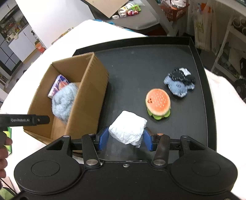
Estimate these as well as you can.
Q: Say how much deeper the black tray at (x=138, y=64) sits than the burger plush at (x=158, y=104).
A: 9.3 cm
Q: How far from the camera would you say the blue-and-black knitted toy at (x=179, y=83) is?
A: 22.8 cm
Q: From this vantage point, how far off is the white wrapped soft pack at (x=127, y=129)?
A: 12.1 cm
